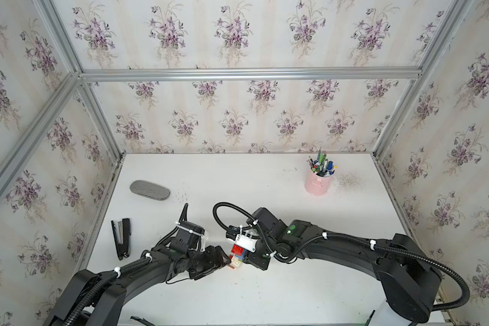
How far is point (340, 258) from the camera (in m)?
0.54
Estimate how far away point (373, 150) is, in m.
1.26
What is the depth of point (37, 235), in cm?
78.2
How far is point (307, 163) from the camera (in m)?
1.01
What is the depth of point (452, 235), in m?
0.87
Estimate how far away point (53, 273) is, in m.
0.84
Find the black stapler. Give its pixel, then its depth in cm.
(122, 233), 94.4 cm
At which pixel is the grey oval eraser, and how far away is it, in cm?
(149, 189), 104.7 cm
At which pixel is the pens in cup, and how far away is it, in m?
(321, 166), 1.058 m
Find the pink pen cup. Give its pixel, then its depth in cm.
(316, 184), 102.4 cm
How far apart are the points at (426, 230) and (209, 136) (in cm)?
90.7
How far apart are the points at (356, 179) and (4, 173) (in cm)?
114.2
